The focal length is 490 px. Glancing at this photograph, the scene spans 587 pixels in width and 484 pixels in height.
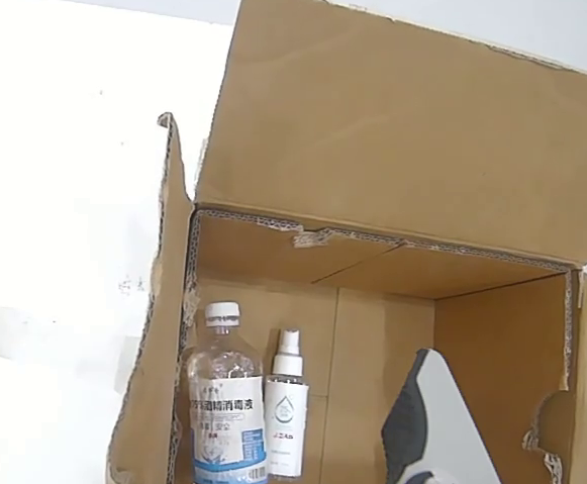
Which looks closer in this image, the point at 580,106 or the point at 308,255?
the point at 580,106

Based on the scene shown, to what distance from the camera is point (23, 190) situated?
41.9 centimetres

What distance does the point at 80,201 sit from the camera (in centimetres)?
43.8

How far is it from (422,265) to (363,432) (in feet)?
0.602

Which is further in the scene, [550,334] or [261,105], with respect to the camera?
[550,334]

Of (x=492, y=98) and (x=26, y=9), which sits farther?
(x=26, y=9)

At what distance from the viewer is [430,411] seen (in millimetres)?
103

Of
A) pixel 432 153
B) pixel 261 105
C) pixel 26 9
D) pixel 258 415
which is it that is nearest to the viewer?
pixel 261 105

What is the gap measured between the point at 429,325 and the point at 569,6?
5.244 feet

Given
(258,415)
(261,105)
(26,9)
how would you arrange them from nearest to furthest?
(261,105)
(258,415)
(26,9)

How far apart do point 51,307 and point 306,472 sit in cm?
29.1

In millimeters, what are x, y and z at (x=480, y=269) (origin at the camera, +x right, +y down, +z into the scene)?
(145, 24, 426)

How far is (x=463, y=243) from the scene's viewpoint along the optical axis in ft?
1.251

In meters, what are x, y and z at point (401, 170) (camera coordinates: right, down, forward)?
(0.064, -0.042, 0.331)

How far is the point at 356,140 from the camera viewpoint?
0.312 meters

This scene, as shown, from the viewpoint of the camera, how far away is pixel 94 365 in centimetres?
40.6

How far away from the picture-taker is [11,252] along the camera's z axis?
0.401 metres

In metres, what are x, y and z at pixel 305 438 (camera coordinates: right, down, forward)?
(0.015, 0.189, 0.461)

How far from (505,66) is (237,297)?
272mm

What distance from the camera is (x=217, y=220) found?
12.97 inches

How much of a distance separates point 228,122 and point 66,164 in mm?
234

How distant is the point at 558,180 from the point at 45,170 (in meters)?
0.403

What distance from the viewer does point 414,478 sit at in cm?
8.5
